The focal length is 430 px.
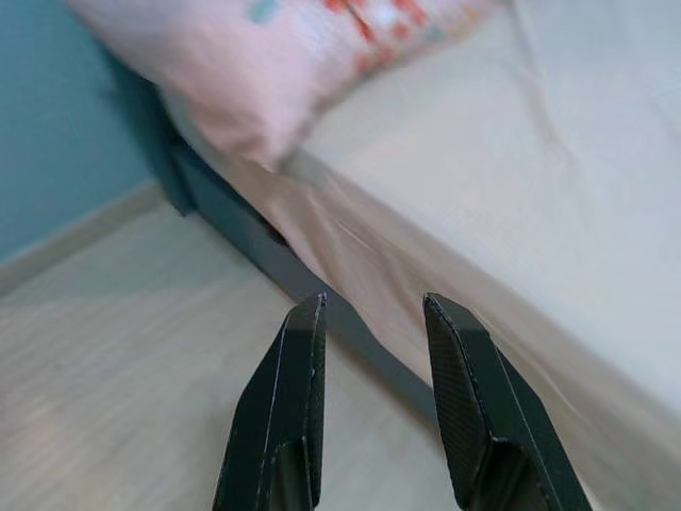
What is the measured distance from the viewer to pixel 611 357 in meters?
0.374

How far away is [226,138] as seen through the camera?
51.5cm

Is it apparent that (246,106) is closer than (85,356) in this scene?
Yes

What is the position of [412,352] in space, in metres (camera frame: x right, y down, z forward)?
(0.089, 0.129, 0.537)

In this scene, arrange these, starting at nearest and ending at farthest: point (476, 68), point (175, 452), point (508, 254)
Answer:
1. point (508, 254)
2. point (476, 68)
3. point (175, 452)

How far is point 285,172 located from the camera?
1.818 ft

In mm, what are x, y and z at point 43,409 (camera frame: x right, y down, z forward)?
(-570, 307, 824)

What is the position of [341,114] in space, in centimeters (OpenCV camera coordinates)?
(0.1, -17.3, 55.6)

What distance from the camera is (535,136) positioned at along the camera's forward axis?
0.543 m

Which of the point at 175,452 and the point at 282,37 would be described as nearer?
the point at 282,37

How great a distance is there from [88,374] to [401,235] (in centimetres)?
73.6

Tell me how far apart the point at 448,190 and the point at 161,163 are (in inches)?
26.93

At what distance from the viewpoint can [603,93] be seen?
2.001 ft

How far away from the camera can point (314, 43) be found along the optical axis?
0.486 meters

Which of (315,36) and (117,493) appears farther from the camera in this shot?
(117,493)

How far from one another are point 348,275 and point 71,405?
2.131 ft

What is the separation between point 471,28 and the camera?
69.9 centimetres

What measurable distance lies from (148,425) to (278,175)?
566 mm

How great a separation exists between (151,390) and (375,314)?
1.766 ft

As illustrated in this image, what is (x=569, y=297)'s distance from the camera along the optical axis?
40.5cm

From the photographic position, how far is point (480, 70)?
0.631 meters

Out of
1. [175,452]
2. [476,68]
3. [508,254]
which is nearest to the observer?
[508,254]

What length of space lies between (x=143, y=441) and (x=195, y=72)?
0.663 meters
